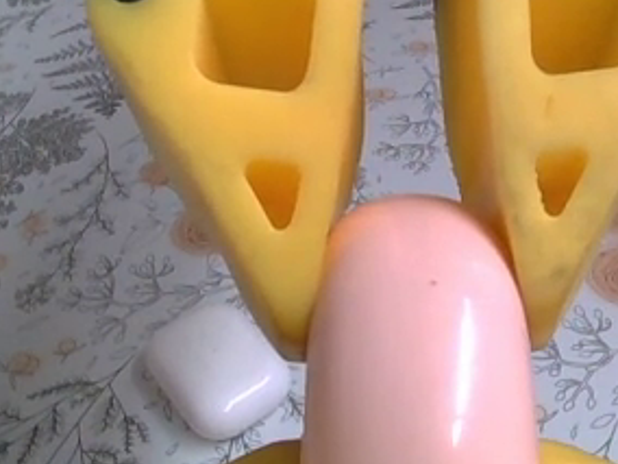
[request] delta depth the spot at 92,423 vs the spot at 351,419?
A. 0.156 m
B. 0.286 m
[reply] B. 0.286 m
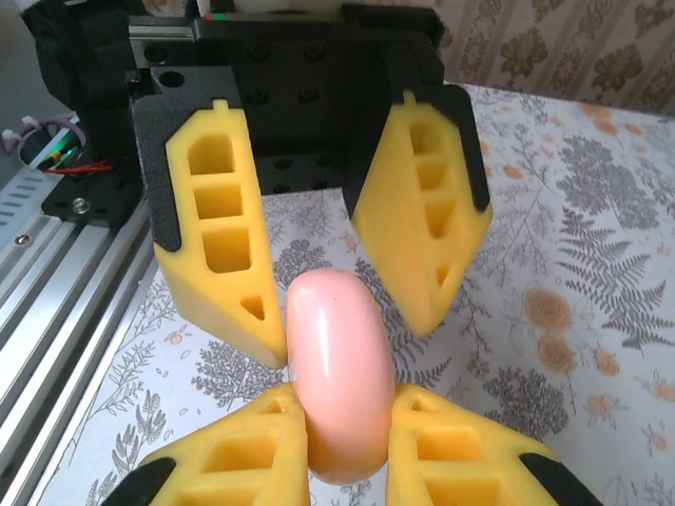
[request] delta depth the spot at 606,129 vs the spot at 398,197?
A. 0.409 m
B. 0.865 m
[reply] A. 0.409 m
